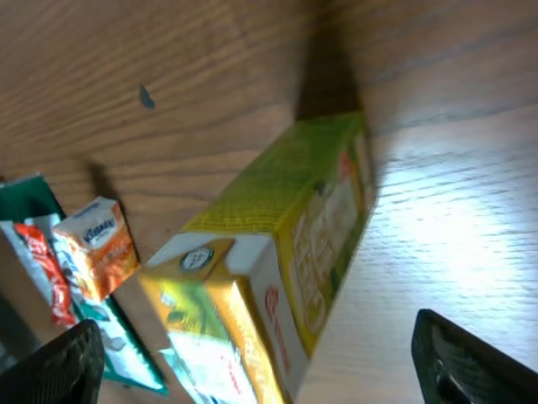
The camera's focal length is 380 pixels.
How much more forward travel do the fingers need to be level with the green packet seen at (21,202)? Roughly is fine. Approximately 11 in.
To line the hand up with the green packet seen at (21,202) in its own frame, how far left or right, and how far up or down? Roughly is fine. Move 9 in left and 3 in down.
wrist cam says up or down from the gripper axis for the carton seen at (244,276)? The answer is up.
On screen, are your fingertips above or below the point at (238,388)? The fingertips appear above the point at (238,388) in the picture.
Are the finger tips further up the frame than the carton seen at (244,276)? No.
